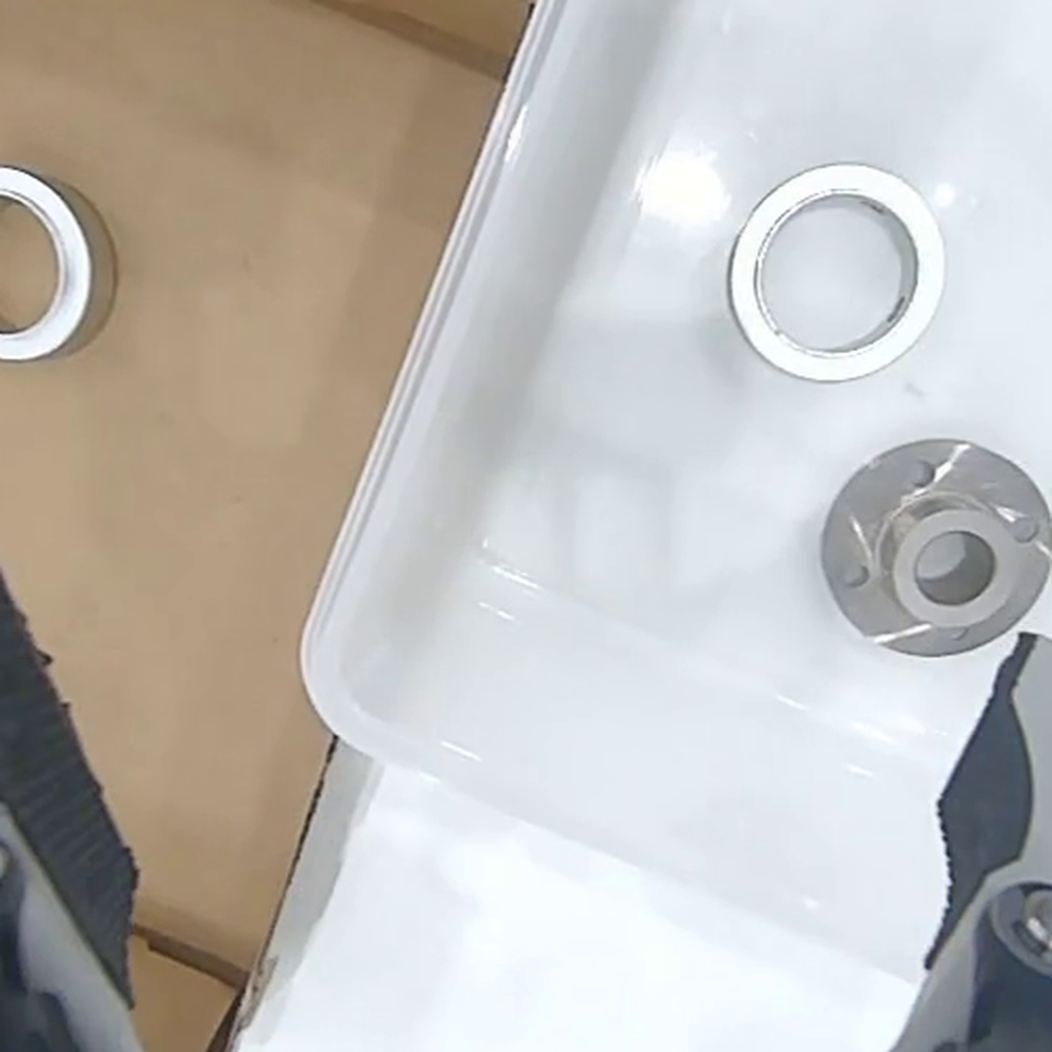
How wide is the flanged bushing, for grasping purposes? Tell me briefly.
About 0.055 m.

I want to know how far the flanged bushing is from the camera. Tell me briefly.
I'd estimate 0.241 m.

